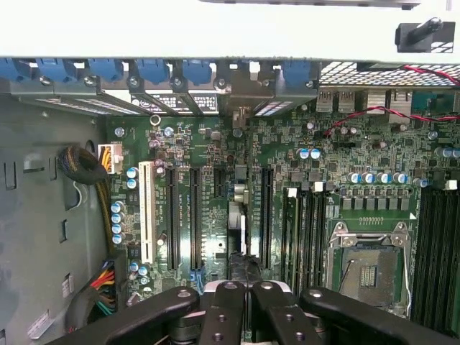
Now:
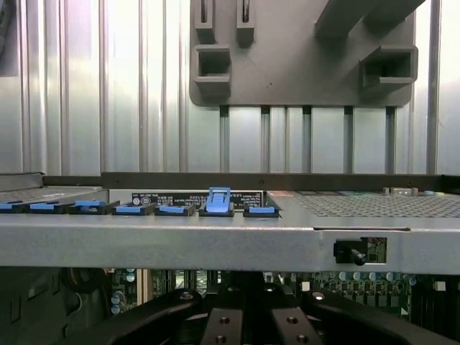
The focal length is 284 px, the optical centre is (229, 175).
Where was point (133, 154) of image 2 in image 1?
hidden
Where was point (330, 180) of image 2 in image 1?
hidden
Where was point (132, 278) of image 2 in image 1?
[134, 184]
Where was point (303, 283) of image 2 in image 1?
[316, 183]
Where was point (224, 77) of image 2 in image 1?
out of view
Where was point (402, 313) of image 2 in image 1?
[411, 217]
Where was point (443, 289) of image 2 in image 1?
[455, 188]
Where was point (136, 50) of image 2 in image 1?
out of view
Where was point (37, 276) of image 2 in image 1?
[31, 149]
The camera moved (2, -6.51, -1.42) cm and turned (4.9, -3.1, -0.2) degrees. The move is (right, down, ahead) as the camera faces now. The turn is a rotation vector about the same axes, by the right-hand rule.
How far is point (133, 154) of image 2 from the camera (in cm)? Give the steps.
In image 1: hidden, so can't triangulate
Depth by eye ≈ 27.6 cm
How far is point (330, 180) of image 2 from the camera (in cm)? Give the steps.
In image 1: hidden, so can't triangulate
Depth by eye ≈ 25.5 cm
